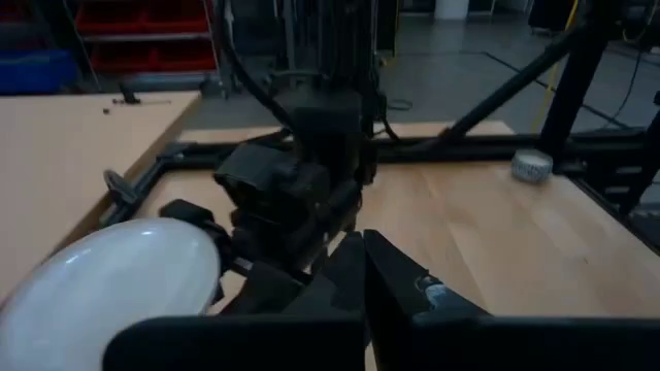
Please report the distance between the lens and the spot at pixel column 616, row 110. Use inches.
about 105.4 inches
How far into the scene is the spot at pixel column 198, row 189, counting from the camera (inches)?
about 22.3 inches
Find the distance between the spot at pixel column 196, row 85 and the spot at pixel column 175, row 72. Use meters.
about 0.235 meters
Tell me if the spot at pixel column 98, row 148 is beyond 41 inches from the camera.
no
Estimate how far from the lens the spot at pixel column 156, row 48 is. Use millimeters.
about 3085 millimeters
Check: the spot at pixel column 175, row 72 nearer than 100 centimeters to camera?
no
